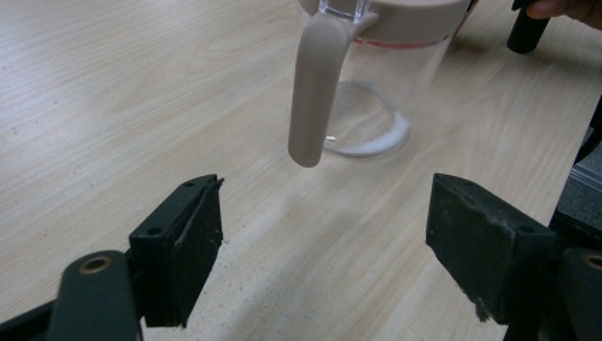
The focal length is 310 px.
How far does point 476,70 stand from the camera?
258 mm

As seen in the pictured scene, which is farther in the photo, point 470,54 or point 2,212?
point 470,54

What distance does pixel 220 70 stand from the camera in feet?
0.761

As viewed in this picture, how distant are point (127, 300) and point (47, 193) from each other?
14.2cm

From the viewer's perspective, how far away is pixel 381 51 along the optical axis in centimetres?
13.3

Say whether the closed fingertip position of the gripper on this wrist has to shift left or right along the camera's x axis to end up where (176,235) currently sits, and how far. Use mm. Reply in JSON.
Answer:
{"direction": "left", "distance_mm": 38}

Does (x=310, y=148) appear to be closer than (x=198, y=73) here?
Yes

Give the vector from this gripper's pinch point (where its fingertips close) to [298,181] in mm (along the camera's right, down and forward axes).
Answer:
(-11, -2, 61)

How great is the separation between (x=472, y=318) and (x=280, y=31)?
251 millimetres

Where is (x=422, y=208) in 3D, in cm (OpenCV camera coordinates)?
(6.7, 2.1, 17.0)

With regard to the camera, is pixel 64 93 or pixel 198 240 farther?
pixel 64 93

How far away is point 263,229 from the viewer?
0.155 metres

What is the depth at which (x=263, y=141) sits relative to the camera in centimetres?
19.1

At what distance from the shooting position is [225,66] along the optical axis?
0.236 meters

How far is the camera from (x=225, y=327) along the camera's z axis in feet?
0.417

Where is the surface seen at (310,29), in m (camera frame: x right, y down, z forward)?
(0.003, -0.051, 0.110)

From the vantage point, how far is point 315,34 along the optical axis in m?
0.110

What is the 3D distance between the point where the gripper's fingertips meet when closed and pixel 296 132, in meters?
0.036

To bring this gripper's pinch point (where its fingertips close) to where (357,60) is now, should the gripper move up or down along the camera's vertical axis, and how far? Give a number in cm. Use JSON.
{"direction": "up", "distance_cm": 5.7}

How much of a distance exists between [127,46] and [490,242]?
27.5 cm

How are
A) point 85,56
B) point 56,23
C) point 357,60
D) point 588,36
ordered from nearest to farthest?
point 357,60 → point 85,56 → point 56,23 → point 588,36

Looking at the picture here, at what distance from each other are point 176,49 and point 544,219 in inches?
10.87

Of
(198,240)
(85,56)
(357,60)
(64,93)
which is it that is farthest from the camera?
(85,56)

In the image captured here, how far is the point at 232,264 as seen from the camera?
0.143 m

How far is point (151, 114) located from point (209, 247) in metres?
0.142

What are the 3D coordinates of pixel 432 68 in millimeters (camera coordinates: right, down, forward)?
(67, -52, 157)

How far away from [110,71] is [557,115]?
33.1cm
